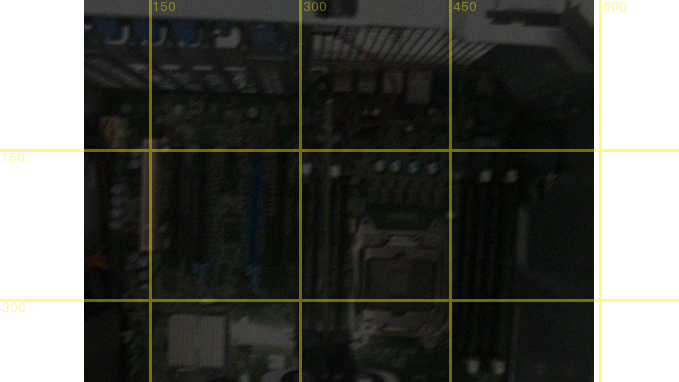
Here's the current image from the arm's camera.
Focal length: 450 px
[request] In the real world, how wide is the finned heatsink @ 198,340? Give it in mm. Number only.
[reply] 47
